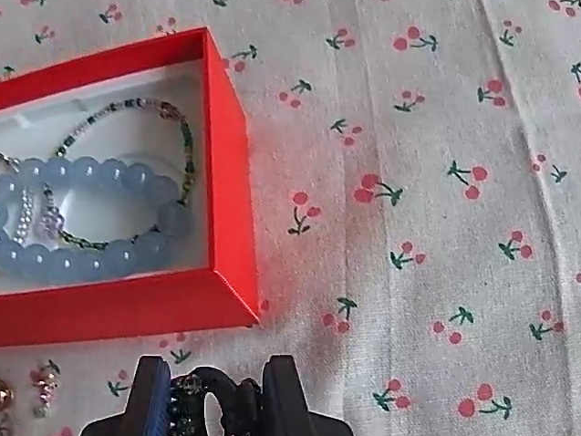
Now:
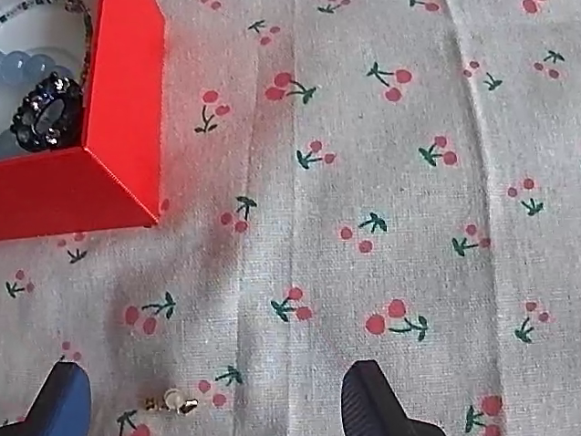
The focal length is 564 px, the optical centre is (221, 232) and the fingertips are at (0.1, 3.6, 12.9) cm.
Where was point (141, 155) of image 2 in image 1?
[244, 260]
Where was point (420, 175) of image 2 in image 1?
[501, 269]
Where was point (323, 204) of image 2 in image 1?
[416, 302]
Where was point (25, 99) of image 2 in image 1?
[128, 209]
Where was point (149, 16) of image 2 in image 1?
[234, 116]
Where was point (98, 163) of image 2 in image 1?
[222, 281]
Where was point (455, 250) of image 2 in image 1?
[533, 335]
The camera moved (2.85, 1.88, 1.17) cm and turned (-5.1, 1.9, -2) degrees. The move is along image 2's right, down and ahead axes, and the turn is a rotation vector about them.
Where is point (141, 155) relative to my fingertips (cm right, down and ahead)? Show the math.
Same point in image 1: (244, 260)
Lens distortion: small
With the camera's turn undone = (244, 260) rotated by (5.1, -1.9, 2) degrees = (225, 210)
Disparity in x = 225 - 141 = 84 px
Pixels from centre = 225 - 221 = 4 px
Depth = (focal length * move right - pixels from centre * move ahead) / disparity = (564 * 2.85 - 4 * 1.17) / 84 = (1607.4 - 4.68) / 84 = 1602.72 / 84 = 19.1 cm
Right of the camera = (x - centre x) * depth / focal length = (141 - 221) * 19.1 / 564 = -2.7 cm
Down from the camera = (y - centre y) * depth / focal length = (155 - 232) * 19.1 / 564 = -2.6 cm
From the fingertips = (right, down, depth) - fingertips = (-2.7, -2.6, 19.1) - (0.1, 3.6, 12.9) = (-2.8, -6.2, 6.2) cm
If I closed now, would that point be between the fingertips? no
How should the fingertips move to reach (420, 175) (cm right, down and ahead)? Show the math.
Same point in image 1: (501, 269)
Lens distortion: too large to triangulate
Depth by eye ~ 17.8 cm
Right of the camera ~ 6.6 cm
Down from the camera ~ -1.9 cm
From the fingertips = (right, down, depth) - fingertips = (6.6, -1.9, 17.8) - (0.1, 3.6, 12.9) = (6.5, -5.5, 4.9) cm
If I closed now, would that point be between the fingertips? no
